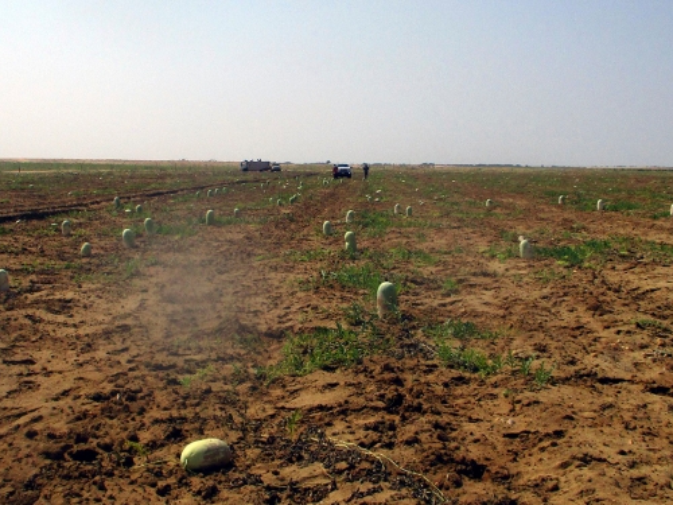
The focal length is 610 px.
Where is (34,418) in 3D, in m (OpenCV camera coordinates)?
(-2.44, 1.34, 4.84)

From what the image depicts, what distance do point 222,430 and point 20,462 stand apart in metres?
1.44

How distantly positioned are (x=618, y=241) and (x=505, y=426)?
400 inches

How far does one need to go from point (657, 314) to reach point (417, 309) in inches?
115

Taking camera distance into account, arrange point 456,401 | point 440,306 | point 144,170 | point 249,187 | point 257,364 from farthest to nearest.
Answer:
point 144,170 > point 249,187 > point 440,306 > point 257,364 > point 456,401

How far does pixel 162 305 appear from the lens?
8.54 metres

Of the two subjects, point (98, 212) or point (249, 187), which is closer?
point (98, 212)

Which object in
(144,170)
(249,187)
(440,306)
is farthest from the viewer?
(144,170)

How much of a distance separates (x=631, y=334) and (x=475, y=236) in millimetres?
8163

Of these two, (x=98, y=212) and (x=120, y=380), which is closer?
(x=120, y=380)

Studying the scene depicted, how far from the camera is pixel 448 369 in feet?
19.8

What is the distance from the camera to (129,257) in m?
12.1

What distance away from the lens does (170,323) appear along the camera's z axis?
25.1ft

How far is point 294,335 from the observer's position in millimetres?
7142

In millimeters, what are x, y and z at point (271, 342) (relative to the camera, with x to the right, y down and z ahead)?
(-749, 1033, 6964)

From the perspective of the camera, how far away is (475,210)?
22.2m

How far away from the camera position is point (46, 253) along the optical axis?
12403 millimetres

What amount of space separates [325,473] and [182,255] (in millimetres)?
8958

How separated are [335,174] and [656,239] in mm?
39325

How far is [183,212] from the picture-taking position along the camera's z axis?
20621 millimetres

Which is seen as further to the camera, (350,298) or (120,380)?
(350,298)

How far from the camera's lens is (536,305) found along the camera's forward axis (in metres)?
8.36

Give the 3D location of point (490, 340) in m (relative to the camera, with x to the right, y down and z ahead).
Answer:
(1.72, 0.98, 6.91)
